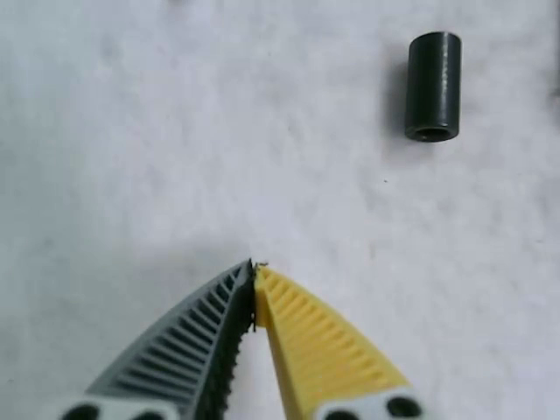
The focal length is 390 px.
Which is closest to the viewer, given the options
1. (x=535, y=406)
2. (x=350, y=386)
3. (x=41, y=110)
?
(x=350, y=386)

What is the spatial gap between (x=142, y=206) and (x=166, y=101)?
0.042m

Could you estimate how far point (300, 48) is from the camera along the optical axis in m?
0.152

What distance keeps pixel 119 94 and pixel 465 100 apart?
0.428 ft

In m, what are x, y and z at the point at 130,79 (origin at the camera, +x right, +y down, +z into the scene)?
(-0.058, -0.051, 0.154)

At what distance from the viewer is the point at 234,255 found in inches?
5.61

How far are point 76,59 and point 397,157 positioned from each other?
0.130 meters

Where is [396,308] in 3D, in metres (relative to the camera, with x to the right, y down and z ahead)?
(0.040, 0.034, 0.137)

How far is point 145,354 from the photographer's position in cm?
8.7

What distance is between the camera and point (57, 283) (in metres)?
0.144

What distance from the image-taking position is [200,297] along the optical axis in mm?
107

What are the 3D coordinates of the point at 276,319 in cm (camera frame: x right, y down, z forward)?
(-0.1, 2.8, 10.2)

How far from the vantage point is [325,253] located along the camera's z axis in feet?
0.463

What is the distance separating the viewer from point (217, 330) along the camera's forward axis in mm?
96

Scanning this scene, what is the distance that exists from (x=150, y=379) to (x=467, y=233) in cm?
11.2

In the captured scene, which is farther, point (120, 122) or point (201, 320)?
point (120, 122)

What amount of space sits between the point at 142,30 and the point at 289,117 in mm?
68

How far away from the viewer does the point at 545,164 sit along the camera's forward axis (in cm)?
14.1

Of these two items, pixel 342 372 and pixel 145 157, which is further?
pixel 145 157

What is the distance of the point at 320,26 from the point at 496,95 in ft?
0.231

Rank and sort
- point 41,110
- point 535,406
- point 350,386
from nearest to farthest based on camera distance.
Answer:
point 350,386, point 535,406, point 41,110

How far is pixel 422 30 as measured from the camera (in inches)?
5.92
